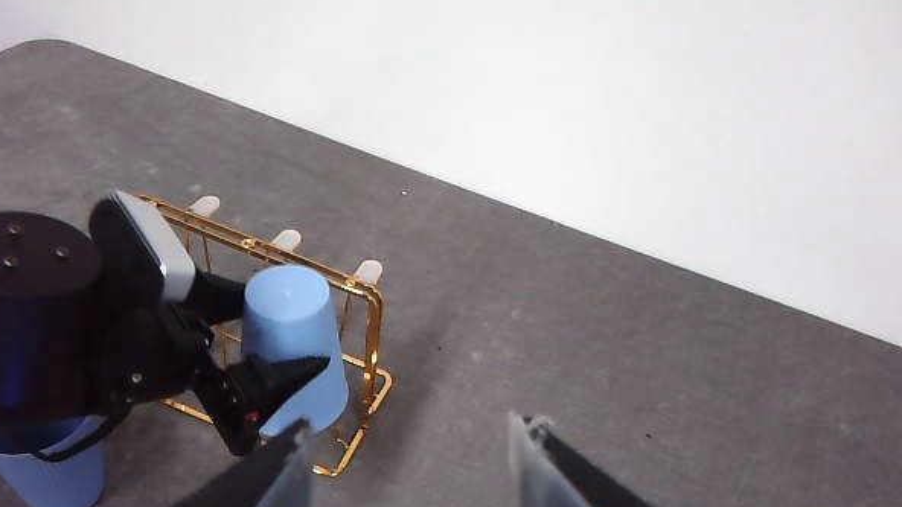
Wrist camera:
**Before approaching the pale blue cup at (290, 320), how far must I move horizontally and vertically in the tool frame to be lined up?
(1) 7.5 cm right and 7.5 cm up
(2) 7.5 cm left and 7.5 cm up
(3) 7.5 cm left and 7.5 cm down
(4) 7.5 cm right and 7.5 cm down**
3

